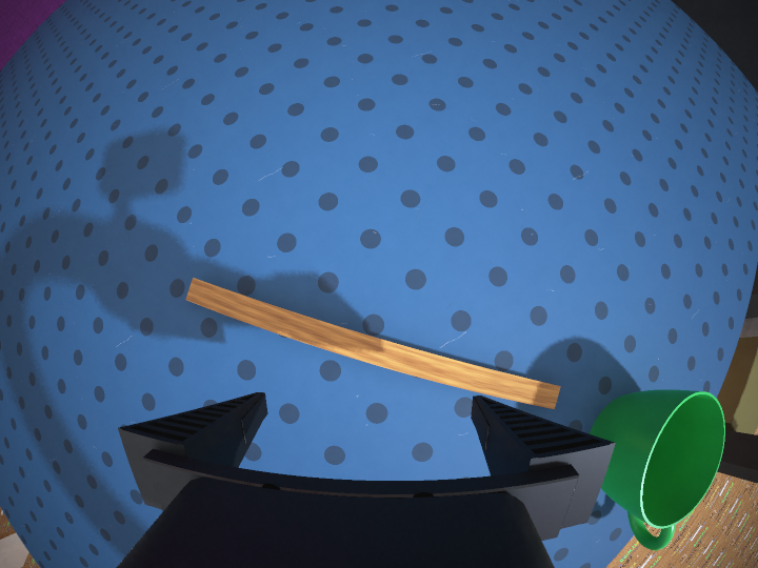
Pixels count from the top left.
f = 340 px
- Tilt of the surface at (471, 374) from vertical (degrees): 90 degrees
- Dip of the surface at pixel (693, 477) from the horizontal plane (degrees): 89 degrees
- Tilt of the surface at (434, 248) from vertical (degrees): 90 degrees
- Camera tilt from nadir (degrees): 10 degrees
